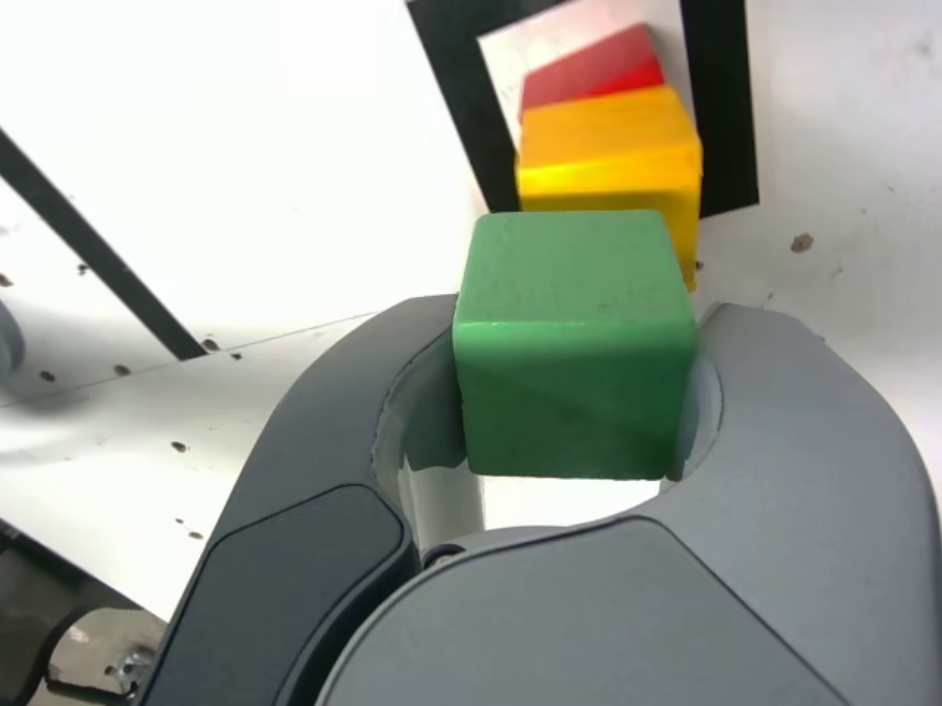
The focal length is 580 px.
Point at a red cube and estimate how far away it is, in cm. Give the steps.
Position in the image: (592, 66)
Edges: (523, 85), (656, 52)
Span in pixels = sqrt((656 - 523)^2 + (85 - 52)^2) = 137 px
True span ≈ 4.3 cm
Distance from the camera = focal length * true span / span in pixels = 580 * 4.3 / 137 = 18.2 cm
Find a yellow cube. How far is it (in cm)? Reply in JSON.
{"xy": [610, 156], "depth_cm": 12.7}
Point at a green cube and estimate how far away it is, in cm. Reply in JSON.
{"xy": [574, 340], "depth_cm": 9.2}
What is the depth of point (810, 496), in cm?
6.2
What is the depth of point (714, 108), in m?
0.192
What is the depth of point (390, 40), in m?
0.189
